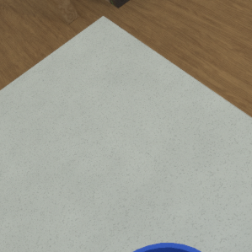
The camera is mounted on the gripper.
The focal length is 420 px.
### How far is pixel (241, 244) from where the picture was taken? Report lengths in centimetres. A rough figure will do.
~31 cm

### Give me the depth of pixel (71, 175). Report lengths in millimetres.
~428 mm

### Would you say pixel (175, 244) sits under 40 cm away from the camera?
yes

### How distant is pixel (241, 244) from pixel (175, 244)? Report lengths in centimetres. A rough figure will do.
~10 cm

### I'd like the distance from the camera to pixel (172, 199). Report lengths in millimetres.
~362 mm

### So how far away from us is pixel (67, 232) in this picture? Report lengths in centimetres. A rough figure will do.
~38 cm

